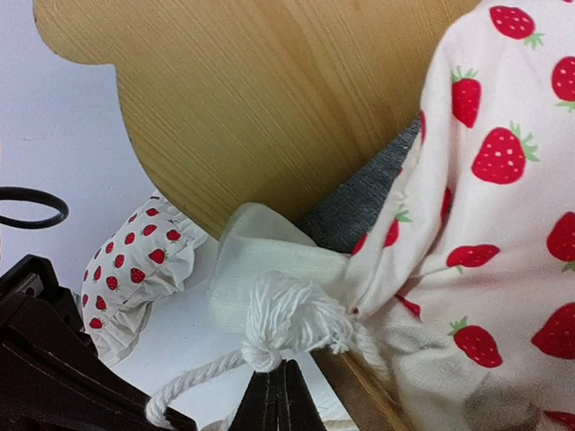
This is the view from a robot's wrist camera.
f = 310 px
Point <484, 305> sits 9 cm from the camera.
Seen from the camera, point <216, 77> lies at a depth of 11 cm.
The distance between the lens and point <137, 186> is 42 cm.
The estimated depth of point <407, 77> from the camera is 15 cm.
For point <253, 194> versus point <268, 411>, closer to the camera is point <268, 411>.
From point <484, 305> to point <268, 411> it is 8 cm.
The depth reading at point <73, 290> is 45 cm.
